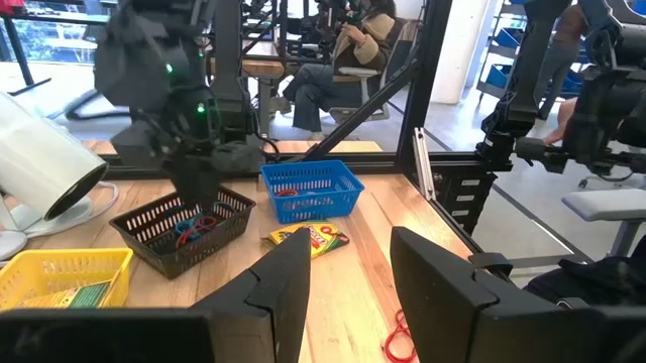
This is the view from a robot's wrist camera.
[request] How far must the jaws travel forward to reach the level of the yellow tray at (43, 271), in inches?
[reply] Around 7.9 inches to go.
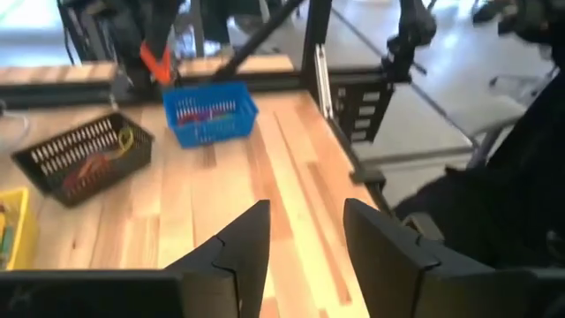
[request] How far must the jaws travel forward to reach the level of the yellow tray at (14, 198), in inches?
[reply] Around 8.3 inches to go.
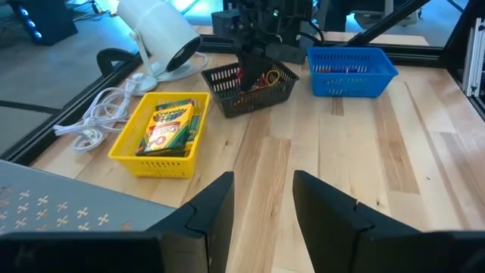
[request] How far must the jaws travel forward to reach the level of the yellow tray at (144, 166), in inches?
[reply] Around 7.9 inches to go.
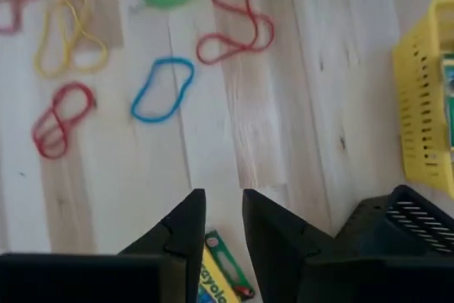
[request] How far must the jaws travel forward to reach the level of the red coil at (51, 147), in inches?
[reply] Around 5.4 inches to go.
